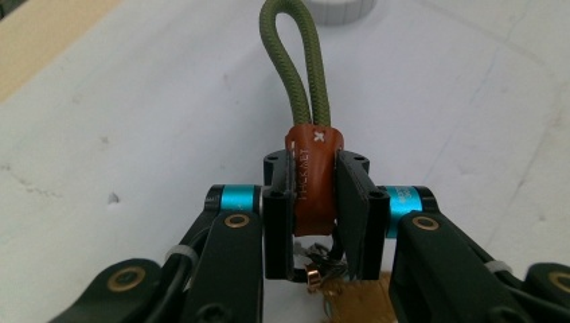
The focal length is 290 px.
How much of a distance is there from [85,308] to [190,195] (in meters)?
0.09

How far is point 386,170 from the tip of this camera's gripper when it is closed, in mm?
46

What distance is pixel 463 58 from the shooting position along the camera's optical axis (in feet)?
0.52

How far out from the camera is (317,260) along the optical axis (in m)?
0.10

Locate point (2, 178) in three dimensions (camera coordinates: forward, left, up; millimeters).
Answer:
(147, 143, -8)

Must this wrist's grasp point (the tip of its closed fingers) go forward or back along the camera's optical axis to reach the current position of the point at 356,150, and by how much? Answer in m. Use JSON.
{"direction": "forward", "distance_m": 0.030}

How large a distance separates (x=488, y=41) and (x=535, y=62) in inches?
1.02

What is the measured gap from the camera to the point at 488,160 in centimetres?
13.8

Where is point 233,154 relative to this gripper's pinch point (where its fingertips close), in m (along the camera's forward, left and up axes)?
(0.032, 0.035, 0.011)

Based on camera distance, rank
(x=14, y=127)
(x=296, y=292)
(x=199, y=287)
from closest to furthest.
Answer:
(x=199, y=287) < (x=296, y=292) < (x=14, y=127)

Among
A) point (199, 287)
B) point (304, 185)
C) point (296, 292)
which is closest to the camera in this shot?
point (199, 287)

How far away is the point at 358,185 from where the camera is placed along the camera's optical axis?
8.0 cm

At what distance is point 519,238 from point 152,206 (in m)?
0.17

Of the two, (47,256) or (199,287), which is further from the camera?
(47,256)

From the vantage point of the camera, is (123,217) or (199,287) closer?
(199,287)

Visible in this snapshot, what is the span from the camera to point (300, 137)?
3.87 inches

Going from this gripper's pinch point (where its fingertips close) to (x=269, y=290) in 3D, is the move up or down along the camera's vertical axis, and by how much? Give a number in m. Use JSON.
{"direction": "down", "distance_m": 0.047}

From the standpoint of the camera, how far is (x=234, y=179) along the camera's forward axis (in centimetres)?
14.1

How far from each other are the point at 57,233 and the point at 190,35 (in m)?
0.12

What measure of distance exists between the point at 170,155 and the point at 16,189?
0.255 ft

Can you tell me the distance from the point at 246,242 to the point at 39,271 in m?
0.13

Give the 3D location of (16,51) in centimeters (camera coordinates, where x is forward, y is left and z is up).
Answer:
(19.4, 18.0, 7.3)

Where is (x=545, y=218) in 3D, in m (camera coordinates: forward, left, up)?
(0.129, -0.116, -0.025)

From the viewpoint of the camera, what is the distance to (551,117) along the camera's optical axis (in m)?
0.14

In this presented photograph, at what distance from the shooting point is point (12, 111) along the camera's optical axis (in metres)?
0.16

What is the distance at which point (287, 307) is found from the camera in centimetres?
12.2
